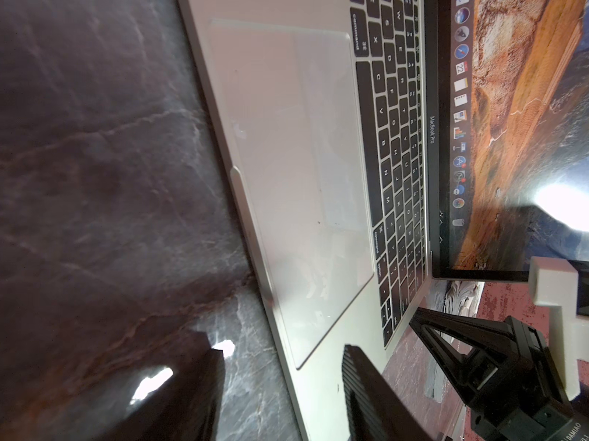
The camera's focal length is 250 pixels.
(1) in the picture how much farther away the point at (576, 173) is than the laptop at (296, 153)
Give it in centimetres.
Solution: 10.3 centimetres
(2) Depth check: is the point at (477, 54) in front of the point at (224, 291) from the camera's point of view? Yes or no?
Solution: no
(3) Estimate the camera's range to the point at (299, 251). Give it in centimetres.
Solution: 11.5 centimetres
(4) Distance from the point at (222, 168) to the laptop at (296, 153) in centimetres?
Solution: 3.4 centimetres
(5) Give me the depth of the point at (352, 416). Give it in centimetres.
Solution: 8.6 centimetres
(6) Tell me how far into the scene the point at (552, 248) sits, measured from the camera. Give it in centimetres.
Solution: 23.8 centimetres
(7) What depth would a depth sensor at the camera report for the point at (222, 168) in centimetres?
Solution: 9.1 centimetres
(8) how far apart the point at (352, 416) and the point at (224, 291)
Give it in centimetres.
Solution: 6.1 centimetres
